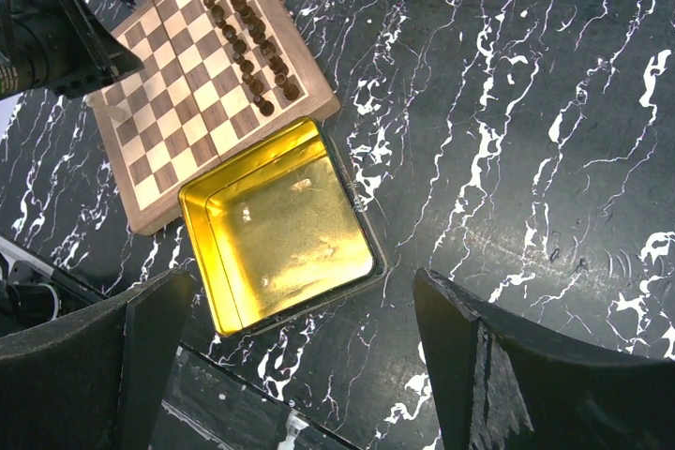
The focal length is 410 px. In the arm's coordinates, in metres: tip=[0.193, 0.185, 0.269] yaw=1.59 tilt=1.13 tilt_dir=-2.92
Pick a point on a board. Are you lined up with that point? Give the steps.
Board: pixel (196, 122)
Where the gripper would land if lowered vertically: (413, 300)
Offset right in the picture ≈ -0.235 m
Offset up in the picture ≈ 0.210 m
Picture right, in the arm's axes = (cos(yaw), sin(yaw)) = (cos(1.59), sin(1.59)) = (-0.019, 1.000)
Picture up, in the arm's axes = (-sin(yaw), cos(yaw)) = (-1.000, -0.019)
Move = offset right × picture right + offset up × picture up = -0.235 × (-0.019, 1.000) + 0.210 × (-1.000, -0.019) = (-0.206, -0.239) m
New position = tip + move = (0.193, 0.185) + (-0.206, -0.239) = (-0.013, -0.054) m
Distance to move = √((-0.206)² + (-0.239)²) = 0.316 m
Lined up (within 0.02 m)? 0.316 ≥ 0.02, so no
